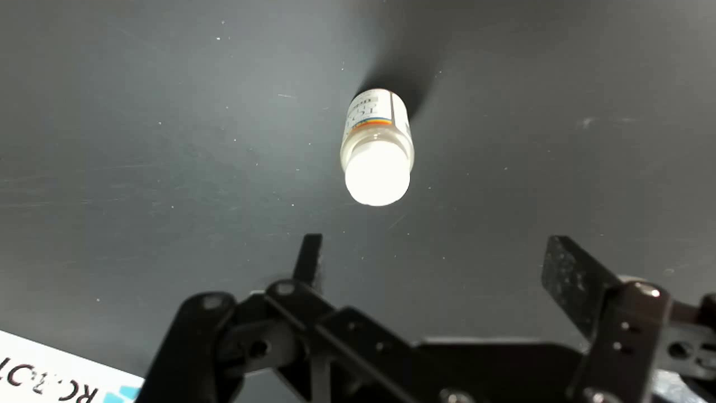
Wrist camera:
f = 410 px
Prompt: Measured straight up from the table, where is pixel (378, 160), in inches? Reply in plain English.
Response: Relative to the table, the height of pixel (378, 160) is 4.2 in.

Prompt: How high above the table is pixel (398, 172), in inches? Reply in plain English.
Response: Pixel (398, 172) is 4.2 in above the table.

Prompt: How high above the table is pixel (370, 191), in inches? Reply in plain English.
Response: Relative to the table, the height of pixel (370, 191) is 4.4 in.

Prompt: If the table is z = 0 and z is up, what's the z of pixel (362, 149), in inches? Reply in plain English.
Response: Relative to the table, the height of pixel (362, 149) is 3.9 in.

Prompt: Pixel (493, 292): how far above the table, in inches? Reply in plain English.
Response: Relative to the table, the height of pixel (493, 292) is 0.0 in.

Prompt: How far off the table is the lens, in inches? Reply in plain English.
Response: The lens's height over the table is 13.1 in.

